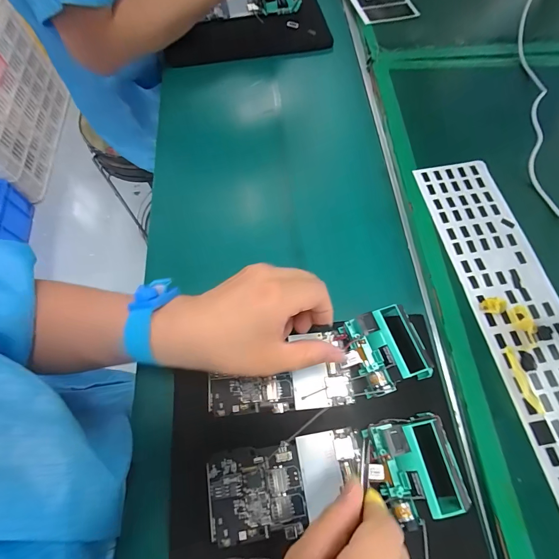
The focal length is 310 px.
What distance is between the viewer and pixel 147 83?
497 millimetres

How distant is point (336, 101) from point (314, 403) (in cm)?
43.2

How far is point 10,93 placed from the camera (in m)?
1.11

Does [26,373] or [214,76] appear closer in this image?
[26,373]

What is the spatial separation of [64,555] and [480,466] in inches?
12.06

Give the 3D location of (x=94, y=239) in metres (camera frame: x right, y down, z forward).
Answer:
(-0.893, -0.195, 1.508)

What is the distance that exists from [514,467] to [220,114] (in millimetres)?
568

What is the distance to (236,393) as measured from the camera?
28.5 cm

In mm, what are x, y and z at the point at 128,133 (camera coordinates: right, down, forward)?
(-283, -274, 584)

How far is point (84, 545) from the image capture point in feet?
0.65

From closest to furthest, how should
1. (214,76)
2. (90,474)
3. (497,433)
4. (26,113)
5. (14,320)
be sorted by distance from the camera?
1. (90,474)
2. (14,320)
3. (497,433)
4. (214,76)
5. (26,113)

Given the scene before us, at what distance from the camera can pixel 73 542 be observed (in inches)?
7.45

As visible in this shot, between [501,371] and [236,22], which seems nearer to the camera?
[501,371]

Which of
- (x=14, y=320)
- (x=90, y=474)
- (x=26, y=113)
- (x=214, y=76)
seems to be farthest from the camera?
(x=26, y=113)

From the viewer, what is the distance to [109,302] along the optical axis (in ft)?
0.84

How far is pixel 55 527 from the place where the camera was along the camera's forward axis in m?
0.18

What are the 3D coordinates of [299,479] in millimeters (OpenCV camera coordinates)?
(16, 166, 258)

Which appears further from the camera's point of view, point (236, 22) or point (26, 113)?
point (26, 113)

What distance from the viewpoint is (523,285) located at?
0.32 meters

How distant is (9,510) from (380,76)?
1.796 ft

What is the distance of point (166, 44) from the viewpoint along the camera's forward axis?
17.96 inches

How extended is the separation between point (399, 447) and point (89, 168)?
1547mm

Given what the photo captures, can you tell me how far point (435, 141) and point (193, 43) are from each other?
43.3 centimetres
